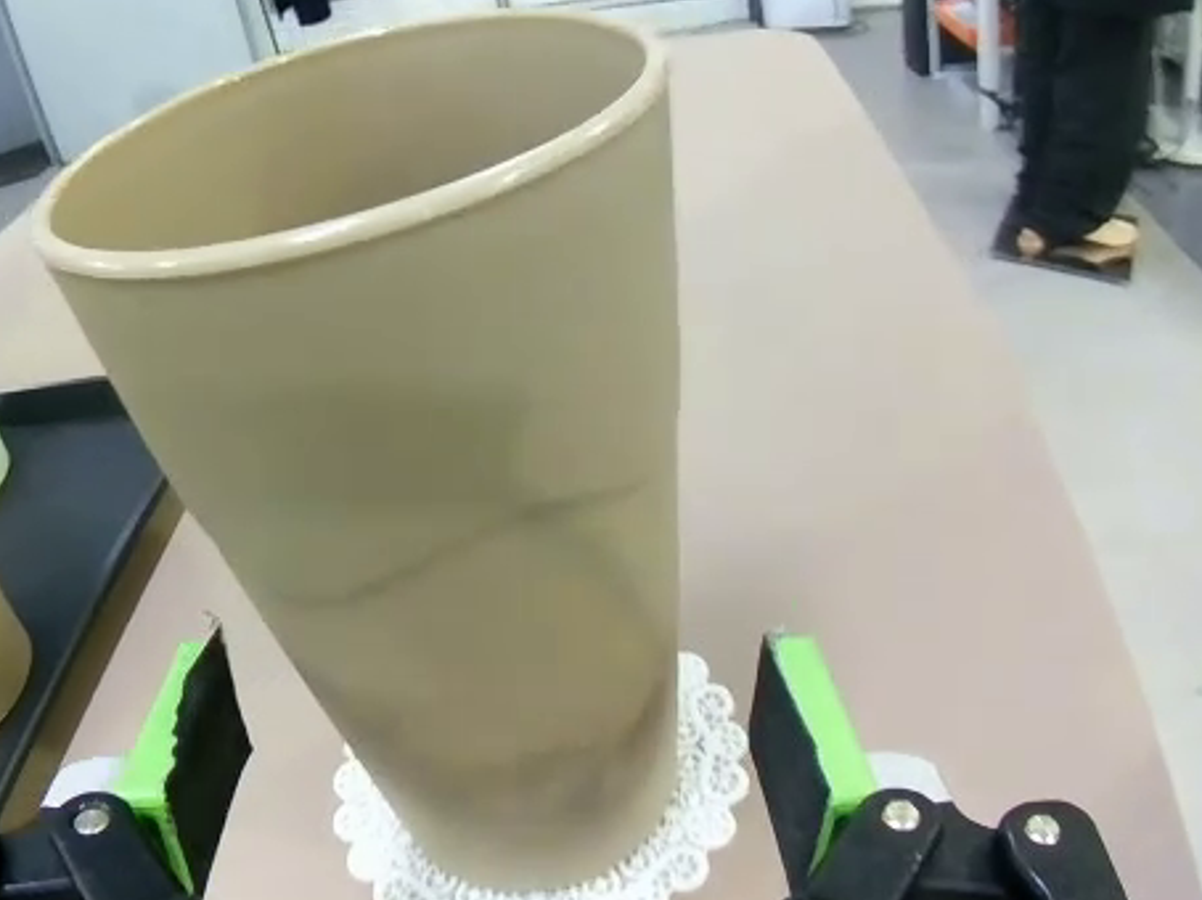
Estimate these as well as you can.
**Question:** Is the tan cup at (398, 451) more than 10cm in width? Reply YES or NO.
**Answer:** NO

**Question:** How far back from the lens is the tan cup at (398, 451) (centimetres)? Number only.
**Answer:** 10.1

